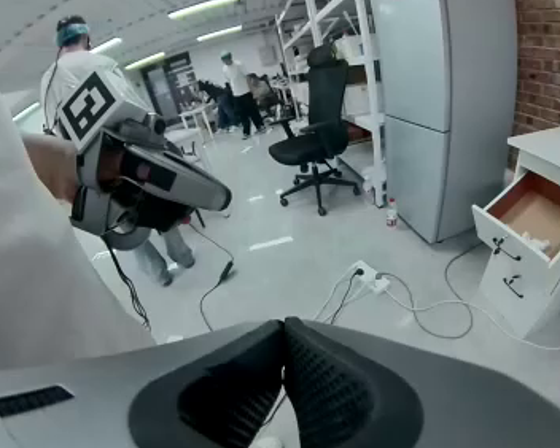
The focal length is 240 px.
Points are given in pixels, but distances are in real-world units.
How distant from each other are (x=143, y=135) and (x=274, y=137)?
392.7cm

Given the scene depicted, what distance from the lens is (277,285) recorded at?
141.7 centimetres

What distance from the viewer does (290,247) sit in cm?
165.9

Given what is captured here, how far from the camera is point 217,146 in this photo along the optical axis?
428.8cm

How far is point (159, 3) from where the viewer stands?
3044 millimetres

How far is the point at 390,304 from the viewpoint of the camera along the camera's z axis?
1.140 metres

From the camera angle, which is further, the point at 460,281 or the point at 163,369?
the point at 460,281

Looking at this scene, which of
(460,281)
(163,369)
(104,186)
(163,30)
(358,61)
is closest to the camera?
(163,369)

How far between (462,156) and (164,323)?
1881 millimetres

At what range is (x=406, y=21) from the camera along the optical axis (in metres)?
0.809

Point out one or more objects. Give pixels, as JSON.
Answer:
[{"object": "drawer", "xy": [541, 216]}]

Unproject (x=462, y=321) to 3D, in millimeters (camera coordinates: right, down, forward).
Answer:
(843, 478, 946)

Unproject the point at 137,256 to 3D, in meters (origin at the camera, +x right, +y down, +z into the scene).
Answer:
(-0.895, 0.221, 1.405)

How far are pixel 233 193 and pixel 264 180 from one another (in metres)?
0.379

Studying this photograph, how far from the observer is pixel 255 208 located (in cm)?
216.5

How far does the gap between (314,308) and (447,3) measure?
4.999 ft

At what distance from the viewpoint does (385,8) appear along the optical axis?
88.9cm

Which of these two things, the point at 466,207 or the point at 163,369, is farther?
the point at 466,207
